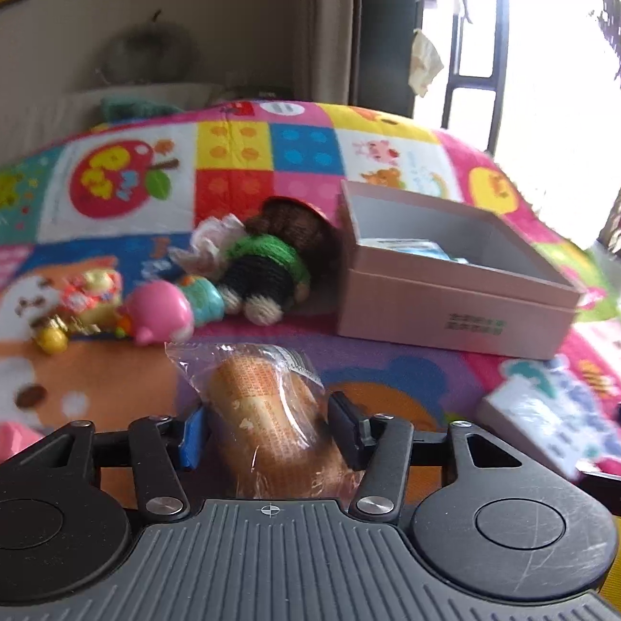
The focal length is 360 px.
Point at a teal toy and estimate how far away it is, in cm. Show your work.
Location: (204, 296)
Edge pixels: (194, 277), (213, 321)
Apparent size = √((213 - 194)² + (321 - 277)²) = 48 px
True size ≈ 3.2 cm
Distance = focal length × true size / apparent size = 360 × 3.2 / 48 = 24.0 cm
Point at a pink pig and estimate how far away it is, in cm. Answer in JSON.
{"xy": [163, 311], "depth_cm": 21.3}
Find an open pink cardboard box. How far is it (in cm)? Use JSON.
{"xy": [455, 301], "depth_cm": 22.0}
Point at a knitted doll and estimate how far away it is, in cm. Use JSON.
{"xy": [268, 258], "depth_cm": 25.6}
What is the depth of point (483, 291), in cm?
21.6
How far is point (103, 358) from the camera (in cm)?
21.1
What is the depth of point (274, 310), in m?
0.242
